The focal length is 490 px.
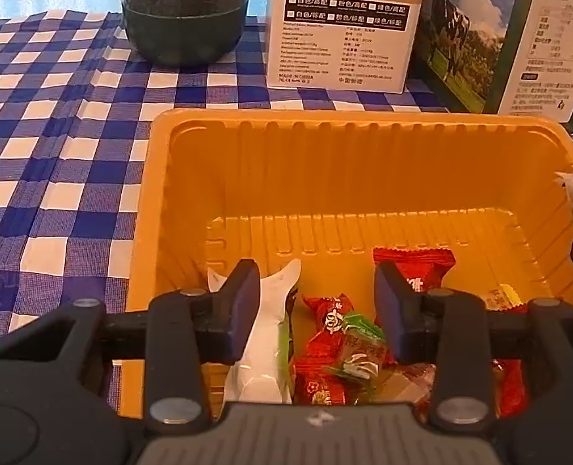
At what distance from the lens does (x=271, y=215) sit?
315 millimetres

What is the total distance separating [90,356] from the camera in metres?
0.080

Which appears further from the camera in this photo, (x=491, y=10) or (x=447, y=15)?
(x=447, y=15)

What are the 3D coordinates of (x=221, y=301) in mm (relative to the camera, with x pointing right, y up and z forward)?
(-14, -15, 106)

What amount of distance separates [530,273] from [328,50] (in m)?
0.260

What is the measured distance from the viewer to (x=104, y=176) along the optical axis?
332mm

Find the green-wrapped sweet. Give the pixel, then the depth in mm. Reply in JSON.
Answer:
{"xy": [359, 344], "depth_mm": 240}

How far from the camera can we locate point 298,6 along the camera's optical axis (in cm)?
38.8

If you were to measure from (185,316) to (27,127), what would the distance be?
13.71 inches

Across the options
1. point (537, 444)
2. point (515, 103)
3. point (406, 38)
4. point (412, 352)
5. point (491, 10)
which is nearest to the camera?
point (537, 444)

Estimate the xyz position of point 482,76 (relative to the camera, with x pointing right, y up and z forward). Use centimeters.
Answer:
(16.5, 12.8, 37.3)

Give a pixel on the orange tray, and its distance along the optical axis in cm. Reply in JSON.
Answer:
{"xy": [176, 157], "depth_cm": 26.5}

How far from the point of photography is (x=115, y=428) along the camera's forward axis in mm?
60

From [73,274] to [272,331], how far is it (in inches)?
4.97

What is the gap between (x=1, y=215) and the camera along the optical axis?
11.57 inches

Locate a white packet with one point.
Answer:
(267, 327)

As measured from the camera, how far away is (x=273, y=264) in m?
0.290

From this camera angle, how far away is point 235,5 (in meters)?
0.430

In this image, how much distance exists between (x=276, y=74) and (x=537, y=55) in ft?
0.771

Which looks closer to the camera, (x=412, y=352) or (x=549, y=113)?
(x=412, y=352)
